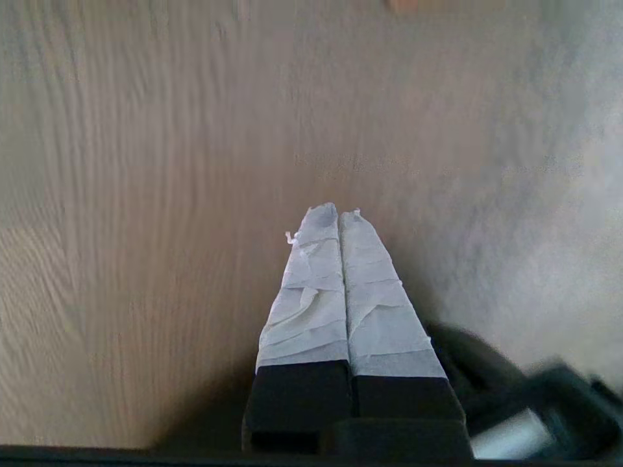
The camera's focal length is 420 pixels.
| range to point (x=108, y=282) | 0.32 m |
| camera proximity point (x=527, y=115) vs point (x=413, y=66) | point (x=413, y=66) |
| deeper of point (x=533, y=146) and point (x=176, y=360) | point (x=533, y=146) |
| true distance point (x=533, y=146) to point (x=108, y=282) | 0.47 m |
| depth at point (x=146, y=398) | 0.41 m |
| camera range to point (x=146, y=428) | 0.43 m |
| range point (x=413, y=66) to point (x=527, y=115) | 0.18 m |
